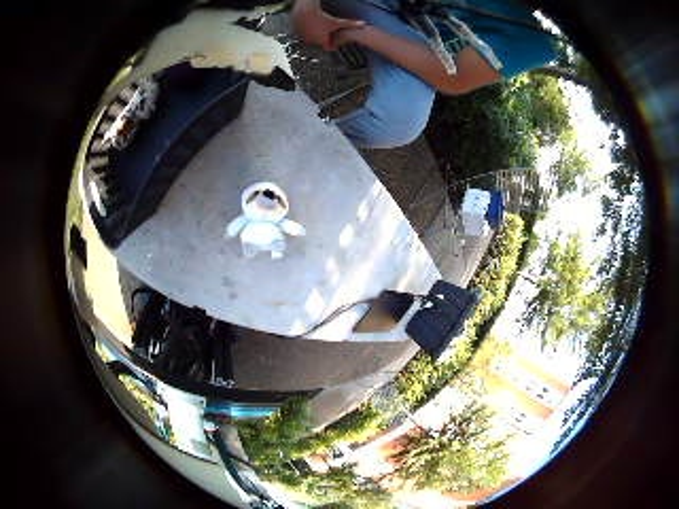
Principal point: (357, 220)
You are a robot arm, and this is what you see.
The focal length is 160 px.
- point <491, 276> rearward offset from point <259, 306>: 3.04 meters.
- point <478, 200> depth: 0.94 meters.
- viewer distance to point <397, 187>: 1.18 meters.
- point <366, 126> distance from viewpoint: 0.39 meters.
